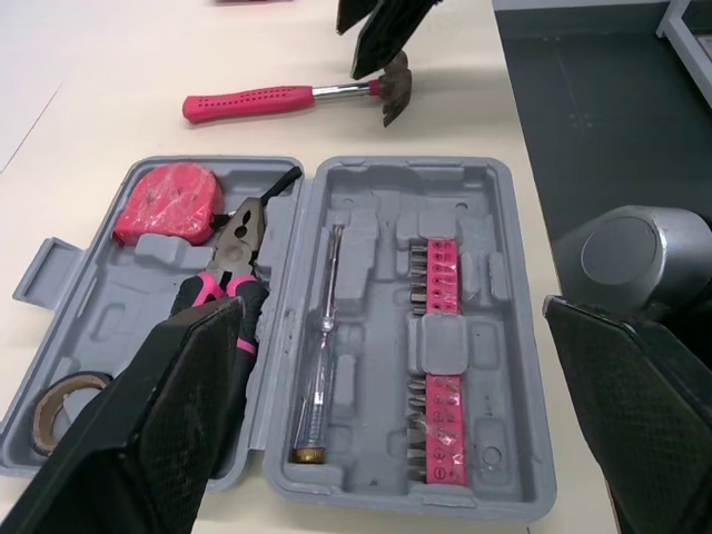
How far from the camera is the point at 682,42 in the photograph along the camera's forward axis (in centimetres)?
118.3

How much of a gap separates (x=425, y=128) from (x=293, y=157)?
0.101 meters

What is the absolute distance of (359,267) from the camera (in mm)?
235

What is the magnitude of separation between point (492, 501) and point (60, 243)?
0.830ft

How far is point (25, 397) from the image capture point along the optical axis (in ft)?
0.683

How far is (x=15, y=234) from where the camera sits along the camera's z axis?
293mm

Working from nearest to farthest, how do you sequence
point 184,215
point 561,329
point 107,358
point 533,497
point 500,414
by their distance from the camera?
1. point 561,329
2. point 533,497
3. point 500,414
4. point 107,358
5. point 184,215

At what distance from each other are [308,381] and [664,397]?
16.2 cm

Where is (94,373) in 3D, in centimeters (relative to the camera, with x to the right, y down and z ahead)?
(-13.4, 5.3, 21.7)

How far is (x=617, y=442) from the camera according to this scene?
74mm

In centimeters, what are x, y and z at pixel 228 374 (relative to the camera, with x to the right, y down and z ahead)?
(-2.7, 2.2, 8.8)

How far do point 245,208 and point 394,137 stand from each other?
4.67 inches

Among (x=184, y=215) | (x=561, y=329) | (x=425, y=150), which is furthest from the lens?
(x=425, y=150)

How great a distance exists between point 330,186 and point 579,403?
0.692ft

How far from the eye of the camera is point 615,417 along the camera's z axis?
74 mm

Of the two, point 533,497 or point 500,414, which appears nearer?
point 533,497

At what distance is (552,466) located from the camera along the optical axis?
17.4 centimetres

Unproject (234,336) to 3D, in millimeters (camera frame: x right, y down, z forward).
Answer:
(-27, 15, 93)

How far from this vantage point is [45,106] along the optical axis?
0.377 metres

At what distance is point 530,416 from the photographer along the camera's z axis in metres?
0.189

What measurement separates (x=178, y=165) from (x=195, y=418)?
0.246m

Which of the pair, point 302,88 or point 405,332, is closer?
point 405,332
